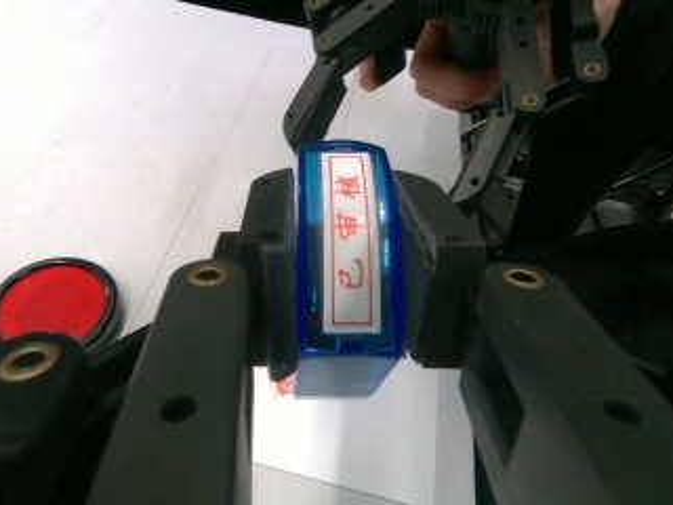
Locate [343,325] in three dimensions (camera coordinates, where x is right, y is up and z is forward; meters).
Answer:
(0.001, -0.014, 0.086)

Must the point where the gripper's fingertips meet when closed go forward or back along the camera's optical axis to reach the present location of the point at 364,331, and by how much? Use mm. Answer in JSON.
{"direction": "back", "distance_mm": 21}

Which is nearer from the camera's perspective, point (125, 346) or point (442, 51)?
point (125, 346)

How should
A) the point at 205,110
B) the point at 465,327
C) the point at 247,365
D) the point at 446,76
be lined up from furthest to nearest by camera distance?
the point at 205,110, the point at 446,76, the point at 465,327, the point at 247,365

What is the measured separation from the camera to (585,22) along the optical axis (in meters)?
0.168

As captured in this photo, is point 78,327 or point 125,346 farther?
point 78,327

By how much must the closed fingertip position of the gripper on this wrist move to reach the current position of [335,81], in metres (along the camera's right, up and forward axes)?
(0.001, 0.067, 0.083)

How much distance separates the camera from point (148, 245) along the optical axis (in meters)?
0.289

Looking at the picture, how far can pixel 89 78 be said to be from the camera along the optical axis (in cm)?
38.6

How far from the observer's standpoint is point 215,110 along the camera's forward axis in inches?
15.29

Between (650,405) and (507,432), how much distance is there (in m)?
0.022

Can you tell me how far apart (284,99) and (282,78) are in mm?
34

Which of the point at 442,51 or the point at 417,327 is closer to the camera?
the point at 417,327

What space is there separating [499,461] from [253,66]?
43.8 centimetres

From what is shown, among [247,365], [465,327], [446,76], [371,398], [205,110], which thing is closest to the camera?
[247,365]

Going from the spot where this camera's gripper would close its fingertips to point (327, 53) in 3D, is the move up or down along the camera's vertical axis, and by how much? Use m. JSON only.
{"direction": "up", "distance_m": 0.077}

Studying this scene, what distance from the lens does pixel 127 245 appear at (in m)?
0.286

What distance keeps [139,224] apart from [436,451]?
229mm

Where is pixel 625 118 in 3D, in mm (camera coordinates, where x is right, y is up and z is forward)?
(213, 99, 349)

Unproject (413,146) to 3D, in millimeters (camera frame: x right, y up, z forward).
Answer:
(66, 93, 403)

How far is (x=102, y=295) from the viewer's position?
0.817ft

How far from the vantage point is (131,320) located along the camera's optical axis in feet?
0.837

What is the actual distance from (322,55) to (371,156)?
0.117 metres

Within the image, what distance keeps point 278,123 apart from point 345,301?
0.334m

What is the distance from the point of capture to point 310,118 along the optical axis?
0.608 feet

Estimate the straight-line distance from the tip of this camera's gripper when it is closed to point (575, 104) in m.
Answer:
0.119

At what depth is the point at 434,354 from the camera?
90 mm
